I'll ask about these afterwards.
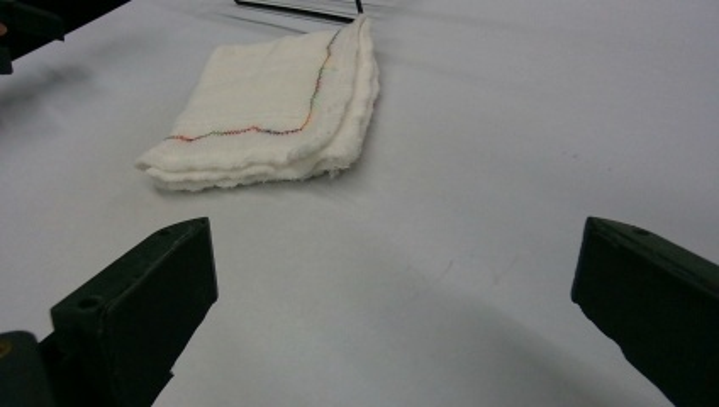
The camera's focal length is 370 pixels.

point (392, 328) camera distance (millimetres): 138
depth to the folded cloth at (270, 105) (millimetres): 230
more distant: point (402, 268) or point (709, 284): point (402, 268)
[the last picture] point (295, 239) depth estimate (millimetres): 177
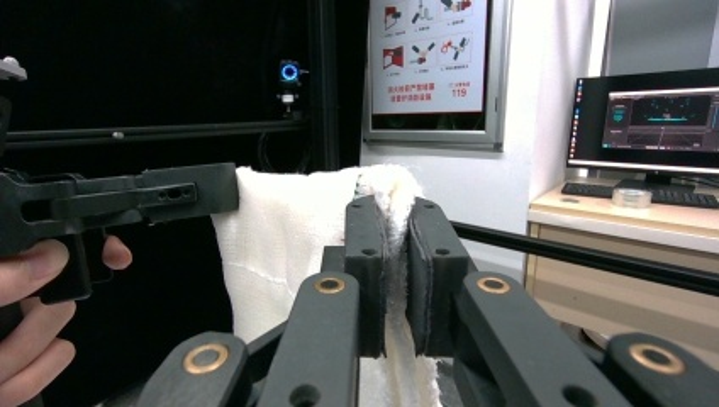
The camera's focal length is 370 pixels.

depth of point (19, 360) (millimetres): 158
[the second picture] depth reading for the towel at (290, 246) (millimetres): 172
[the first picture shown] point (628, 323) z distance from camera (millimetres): 73
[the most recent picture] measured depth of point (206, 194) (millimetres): 176
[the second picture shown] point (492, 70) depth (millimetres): 1237
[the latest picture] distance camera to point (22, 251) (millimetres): 144
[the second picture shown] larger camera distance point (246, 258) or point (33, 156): point (33, 156)
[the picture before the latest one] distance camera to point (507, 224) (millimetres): 155
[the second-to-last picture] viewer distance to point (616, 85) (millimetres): 192
